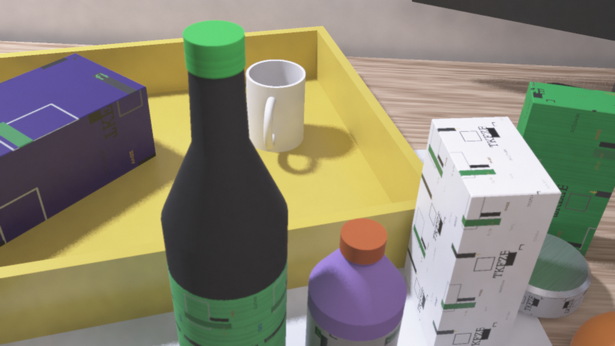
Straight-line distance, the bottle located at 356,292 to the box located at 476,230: 9.9 cm.
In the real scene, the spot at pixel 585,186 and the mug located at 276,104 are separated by 33.3 cm, point to point.
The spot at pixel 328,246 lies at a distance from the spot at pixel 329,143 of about 23.1 cm.
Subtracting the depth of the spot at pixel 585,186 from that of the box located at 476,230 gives -13.8 cm.
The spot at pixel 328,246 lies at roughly 54.3 cm from the camera.
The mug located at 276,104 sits 69.2 cm from the camera.
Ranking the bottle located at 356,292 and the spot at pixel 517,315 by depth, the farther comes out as the spot at pixel 517,315.
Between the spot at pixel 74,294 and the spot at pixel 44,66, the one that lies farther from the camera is the spot at pixel 44,66.
